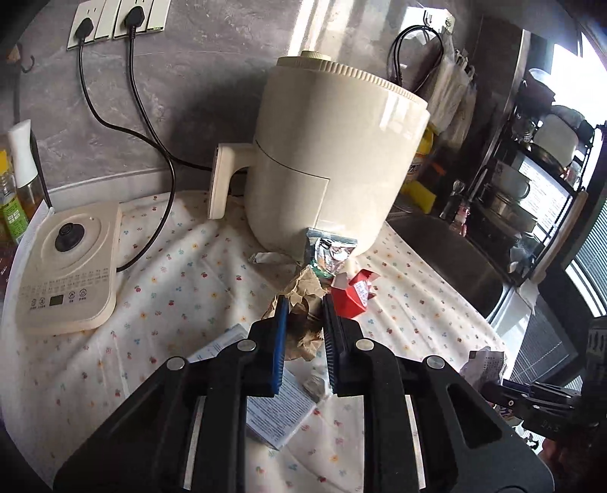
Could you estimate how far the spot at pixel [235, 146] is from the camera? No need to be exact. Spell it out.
Twenty-seven centimetres
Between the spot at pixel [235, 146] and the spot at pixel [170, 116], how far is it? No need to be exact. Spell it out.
Sixteen centimetres
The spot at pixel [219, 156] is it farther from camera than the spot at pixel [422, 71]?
No
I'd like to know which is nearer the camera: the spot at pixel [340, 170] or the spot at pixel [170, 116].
The spot at pixel [340, 170]
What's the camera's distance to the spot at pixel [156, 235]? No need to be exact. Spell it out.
Twenty-six centimetres
